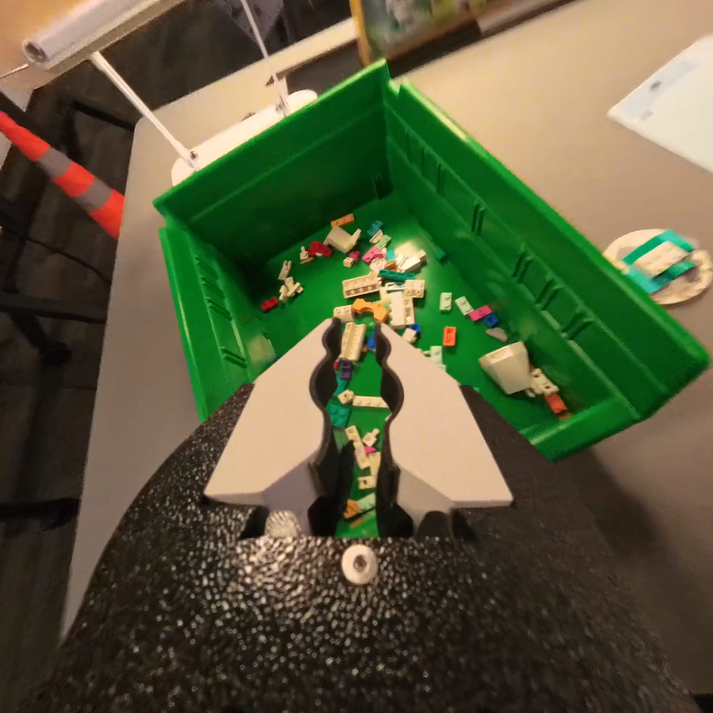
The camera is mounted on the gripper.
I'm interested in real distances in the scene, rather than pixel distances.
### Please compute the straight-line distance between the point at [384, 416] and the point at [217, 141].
44.6 cm.

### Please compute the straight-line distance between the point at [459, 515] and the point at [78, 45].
41.5 cm.

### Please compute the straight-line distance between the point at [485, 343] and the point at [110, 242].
216.8 cm.

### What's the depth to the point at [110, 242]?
168.4 cm.

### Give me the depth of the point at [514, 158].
29.2 cm.

